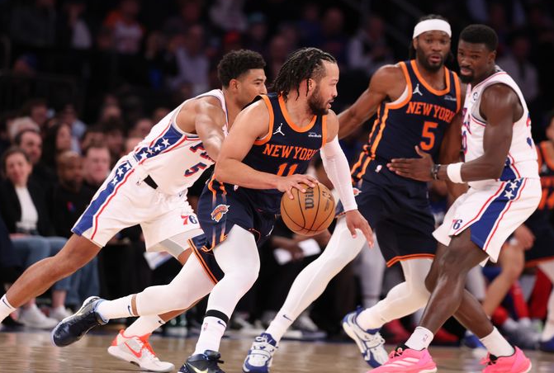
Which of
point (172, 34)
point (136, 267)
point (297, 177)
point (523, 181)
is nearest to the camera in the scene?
point (297, 177)

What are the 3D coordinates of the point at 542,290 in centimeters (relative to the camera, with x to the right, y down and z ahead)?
(276, 109, 1910)

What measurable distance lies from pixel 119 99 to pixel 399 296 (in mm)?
10283

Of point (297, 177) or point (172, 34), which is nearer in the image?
point (297, 177)

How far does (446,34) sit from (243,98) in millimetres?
1904

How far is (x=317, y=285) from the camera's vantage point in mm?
11173

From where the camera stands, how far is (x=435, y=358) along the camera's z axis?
14453 mm

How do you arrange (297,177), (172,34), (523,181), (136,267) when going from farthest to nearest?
(172,34), (136,267), (523,181), (297,177)

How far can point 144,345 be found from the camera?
10642 millimetres

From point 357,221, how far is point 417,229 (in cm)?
159

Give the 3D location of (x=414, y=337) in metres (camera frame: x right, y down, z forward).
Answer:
(0.74, 0.81, 9.88)

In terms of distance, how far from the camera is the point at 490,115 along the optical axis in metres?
10.3

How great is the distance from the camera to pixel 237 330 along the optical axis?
1744 cm

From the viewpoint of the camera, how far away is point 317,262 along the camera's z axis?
1131 centimetres

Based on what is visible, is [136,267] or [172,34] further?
[172,34]

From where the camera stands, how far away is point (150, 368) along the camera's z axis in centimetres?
1063

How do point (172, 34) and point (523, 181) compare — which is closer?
point (523, 181)

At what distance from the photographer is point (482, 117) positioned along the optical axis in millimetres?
10562

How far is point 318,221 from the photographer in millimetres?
9201

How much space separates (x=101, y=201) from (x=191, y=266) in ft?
3.65

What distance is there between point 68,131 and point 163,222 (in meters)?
7.34

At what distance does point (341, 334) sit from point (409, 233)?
21.2 feet

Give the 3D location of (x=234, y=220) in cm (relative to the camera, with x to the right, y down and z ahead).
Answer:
(-22, 18, 947)
